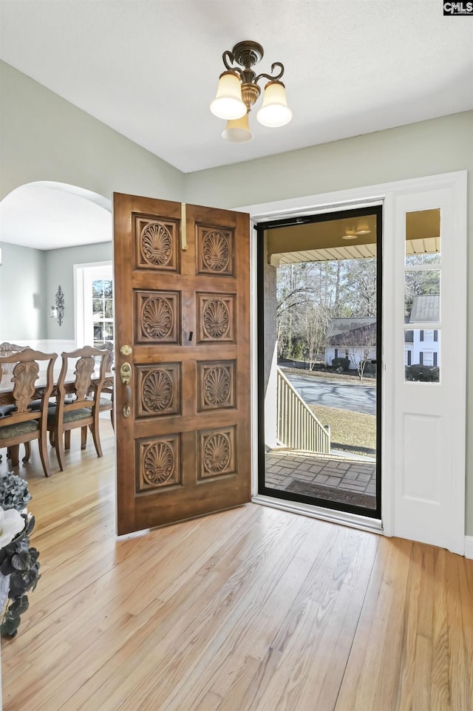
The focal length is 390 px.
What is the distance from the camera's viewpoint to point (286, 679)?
1.45 meters

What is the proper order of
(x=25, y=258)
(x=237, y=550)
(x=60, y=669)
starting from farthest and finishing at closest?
(x=25, y=258) → (x=237, y=550) → (x=60, y=669)

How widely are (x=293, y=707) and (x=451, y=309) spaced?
2.05 m

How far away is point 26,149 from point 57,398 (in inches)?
93.4

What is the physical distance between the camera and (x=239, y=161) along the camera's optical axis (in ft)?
9.56

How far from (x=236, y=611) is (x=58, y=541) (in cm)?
124

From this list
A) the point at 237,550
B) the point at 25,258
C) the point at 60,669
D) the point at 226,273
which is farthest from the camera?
the point at 25,258

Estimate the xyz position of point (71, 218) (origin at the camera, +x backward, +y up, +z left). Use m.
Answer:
(-4.58, 1.62, 1.95)

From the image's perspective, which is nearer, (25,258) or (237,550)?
(237,550)

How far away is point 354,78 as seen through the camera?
6.49 feet

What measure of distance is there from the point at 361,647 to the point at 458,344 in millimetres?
1631

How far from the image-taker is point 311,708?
1.34 m

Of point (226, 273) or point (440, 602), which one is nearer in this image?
point (440, 602)

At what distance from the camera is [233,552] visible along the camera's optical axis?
2260 millimetres

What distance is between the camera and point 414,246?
238cm

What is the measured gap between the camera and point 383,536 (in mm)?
2479

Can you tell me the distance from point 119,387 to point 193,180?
5.95ft

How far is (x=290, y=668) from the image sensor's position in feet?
4.90

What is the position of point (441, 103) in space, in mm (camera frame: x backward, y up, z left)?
(-2162, 1401, -1141)

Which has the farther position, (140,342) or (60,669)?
(140,342)

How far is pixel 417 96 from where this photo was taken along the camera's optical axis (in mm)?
2104

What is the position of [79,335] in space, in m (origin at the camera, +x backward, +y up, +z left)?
(-5.95, 0.31, 2.41)

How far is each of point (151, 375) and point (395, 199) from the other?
189 centimetres
